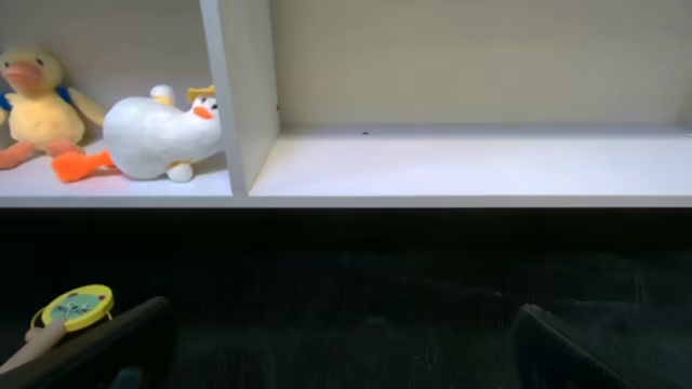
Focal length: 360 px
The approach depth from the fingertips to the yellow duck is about 29.5 cm.
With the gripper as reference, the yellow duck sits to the left.
